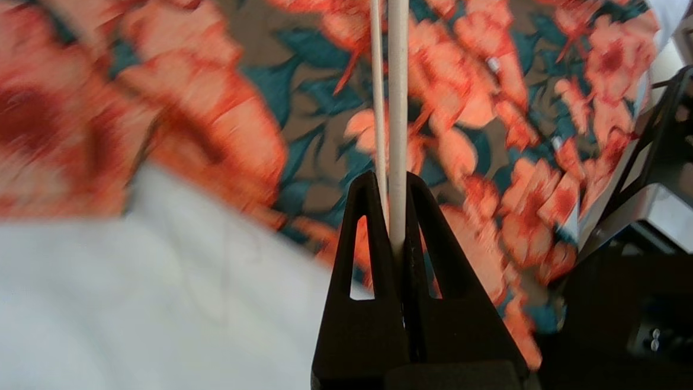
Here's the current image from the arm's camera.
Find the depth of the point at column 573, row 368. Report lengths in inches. It's about 14.2 inches away.
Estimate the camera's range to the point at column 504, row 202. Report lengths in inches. Estimated at 13.4 inches.
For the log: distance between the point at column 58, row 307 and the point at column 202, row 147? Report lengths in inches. Roughly 4.4 inches in a straight line.
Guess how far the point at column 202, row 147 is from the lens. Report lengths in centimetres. Estimated at 22.9 centimetres.
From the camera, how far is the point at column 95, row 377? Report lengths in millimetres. The depth is 201 millimetres.
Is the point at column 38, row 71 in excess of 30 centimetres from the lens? No.
